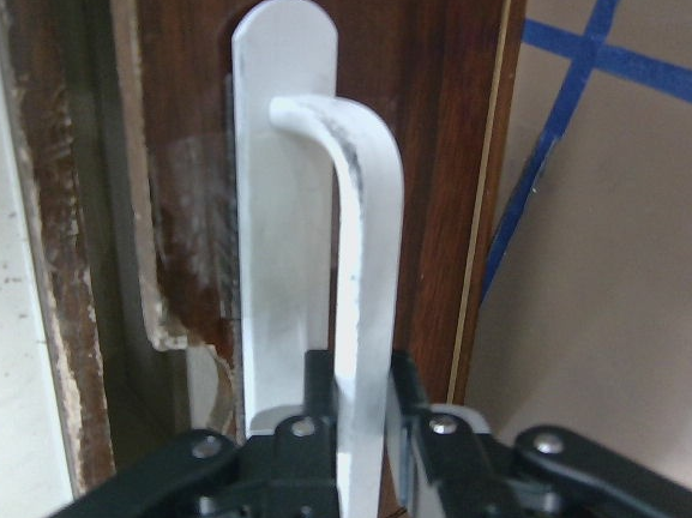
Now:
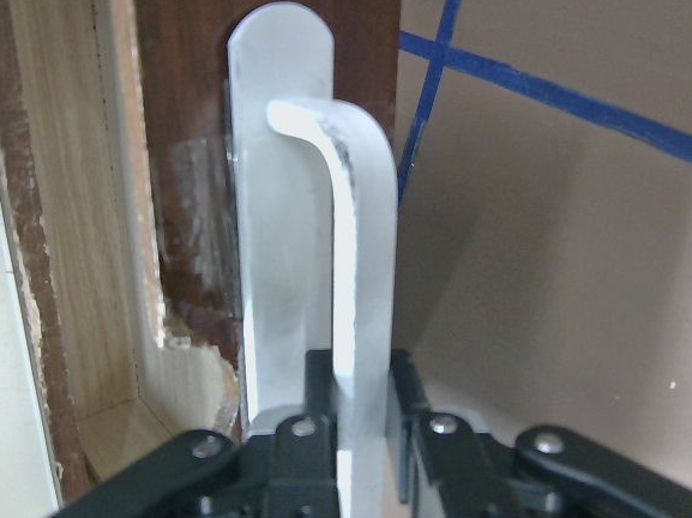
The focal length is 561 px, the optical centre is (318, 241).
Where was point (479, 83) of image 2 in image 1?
[645, 93]
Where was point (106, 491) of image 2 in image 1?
on the gripper
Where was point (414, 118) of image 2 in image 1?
[541, 132]
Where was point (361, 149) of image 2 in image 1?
moved
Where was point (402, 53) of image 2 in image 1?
[529, 49]
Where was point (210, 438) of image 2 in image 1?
on the gripper
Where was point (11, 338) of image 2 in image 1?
[41, 426]
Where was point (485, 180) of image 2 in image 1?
[640, 217]
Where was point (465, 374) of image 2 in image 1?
hidden
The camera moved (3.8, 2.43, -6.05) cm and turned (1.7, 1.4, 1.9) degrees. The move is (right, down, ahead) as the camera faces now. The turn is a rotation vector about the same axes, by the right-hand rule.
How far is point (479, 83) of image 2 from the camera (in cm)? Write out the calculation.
In image 1: (645, 93)
Lens distortion: small
Without the rotation = (645, 93) rotated by (-1.7, -1.4, -1.9) degrees = (620, 102)
Disparity in x = 620 - 479 = 141 px
Pixels from centre = 620 - 318 = 302 px
Depth = (focal length · move right - pixels from centre · move ahead) / disparity = (561 · 3.8 - 302 · (-6.05)) / 141 = (2131.8 - (-1827.1)) / 141 = 3958.9 / 141 = 28.1 cm
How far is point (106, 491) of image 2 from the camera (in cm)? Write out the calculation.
In image 1: it moves with the camera, so can't triangulate
Depth by eye ≈ 9.2 cm
